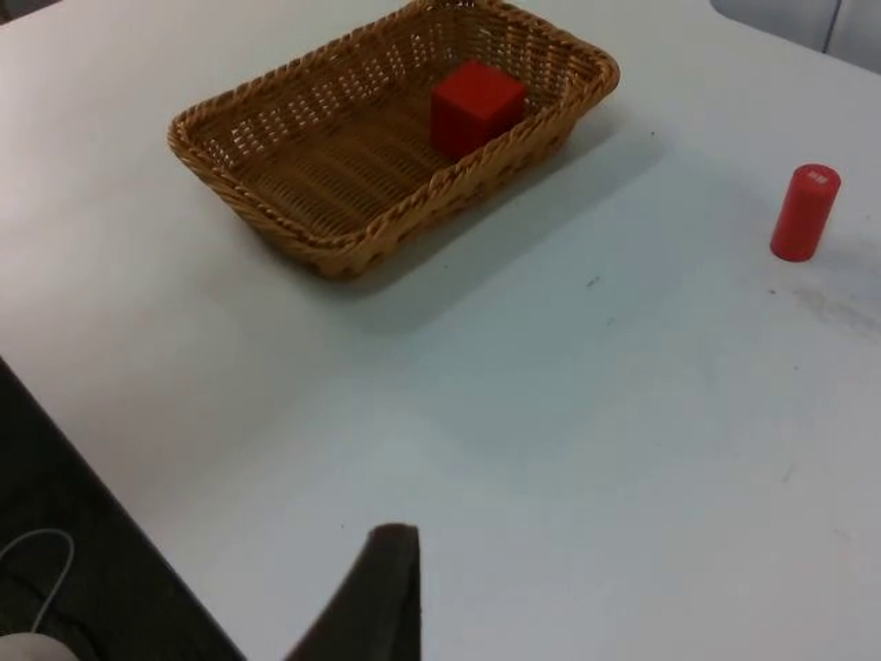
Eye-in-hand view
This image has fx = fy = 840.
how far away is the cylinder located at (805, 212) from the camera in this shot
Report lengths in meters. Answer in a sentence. From the viewpoint of this photo, the cylinder located at (805, 212) is 0.531 meters away.
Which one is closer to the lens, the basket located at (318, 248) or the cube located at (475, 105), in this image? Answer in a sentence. Of the basket located at (318, 248) and the cube located at (475, 105), the lower depth value goes to the basket.
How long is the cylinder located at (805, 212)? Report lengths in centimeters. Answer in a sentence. End to end, the cylinder located at (805, 212) spans about 6.4 centimeters.
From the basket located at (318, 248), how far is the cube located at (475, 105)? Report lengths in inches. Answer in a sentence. The basket located at (318, 248) and the cube located at (475, 105) sit about 6.6 inches from each other.
